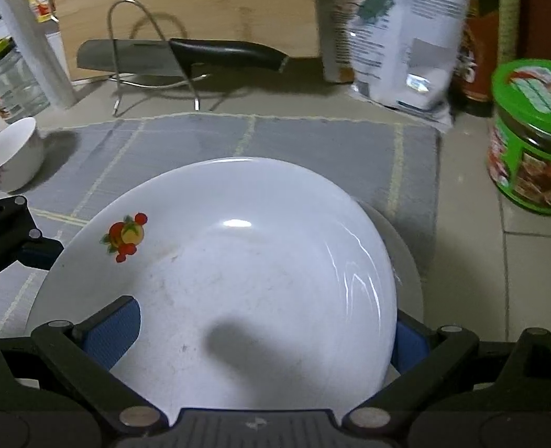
Query: From the camera's viewpoint, is pixel (50, 81) closer in than pixel (459, 172)? Answer yes or no.
Result: No
Query: Estimate the distance between the camera and pixel (217, 162).
Result: 19 cm
Query: Tell me how far into the scene pixel (125, 118) sits, measured from the camera.
Result: 46 cm
